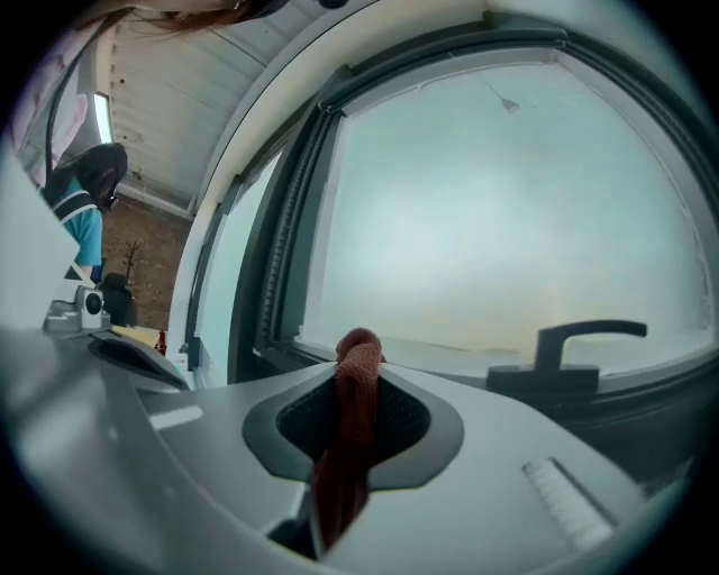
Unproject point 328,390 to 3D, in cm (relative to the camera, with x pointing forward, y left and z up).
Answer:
(7.7, 1.5, -5.5)

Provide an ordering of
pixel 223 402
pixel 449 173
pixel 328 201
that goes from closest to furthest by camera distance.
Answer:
pixel 223 402 < pixel 449 173 < pixel 328 201

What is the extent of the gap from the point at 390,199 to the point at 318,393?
0.306 meters

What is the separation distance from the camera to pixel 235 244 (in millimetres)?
923

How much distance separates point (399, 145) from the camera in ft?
0.996

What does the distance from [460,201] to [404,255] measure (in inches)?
4.53

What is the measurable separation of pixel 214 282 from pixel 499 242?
67.09 inches

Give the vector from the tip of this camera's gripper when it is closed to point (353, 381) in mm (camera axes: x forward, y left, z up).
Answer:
(-26, -4, 2)

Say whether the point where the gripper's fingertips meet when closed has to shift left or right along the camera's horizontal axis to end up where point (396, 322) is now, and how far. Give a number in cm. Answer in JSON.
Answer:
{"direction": "right", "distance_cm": 6.0}

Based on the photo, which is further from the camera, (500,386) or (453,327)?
(453,327)

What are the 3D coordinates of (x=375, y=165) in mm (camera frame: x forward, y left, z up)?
(329, -38, 256)

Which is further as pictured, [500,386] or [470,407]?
[500,386]

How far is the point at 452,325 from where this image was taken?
0.616 ft

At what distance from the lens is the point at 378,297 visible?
10.19 inches

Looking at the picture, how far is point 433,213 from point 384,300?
0.492 ft

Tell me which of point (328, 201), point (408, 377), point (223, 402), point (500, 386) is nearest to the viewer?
point (223, 402)

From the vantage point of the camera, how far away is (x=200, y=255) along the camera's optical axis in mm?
1964

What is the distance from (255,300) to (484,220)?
40.6cm

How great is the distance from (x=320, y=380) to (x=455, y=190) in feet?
0.942

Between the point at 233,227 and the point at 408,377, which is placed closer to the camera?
the point at 408,377

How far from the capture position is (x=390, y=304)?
24.4 centimetres

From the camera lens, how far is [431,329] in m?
0.201

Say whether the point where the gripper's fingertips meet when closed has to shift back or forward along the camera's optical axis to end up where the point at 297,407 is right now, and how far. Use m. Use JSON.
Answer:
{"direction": "back", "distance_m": 0.050}

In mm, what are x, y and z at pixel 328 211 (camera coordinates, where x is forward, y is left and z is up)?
(384, 71, 168)

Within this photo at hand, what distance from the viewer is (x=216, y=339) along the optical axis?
2.768 feet

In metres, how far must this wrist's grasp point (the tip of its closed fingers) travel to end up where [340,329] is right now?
0.184

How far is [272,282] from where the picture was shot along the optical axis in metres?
0.310
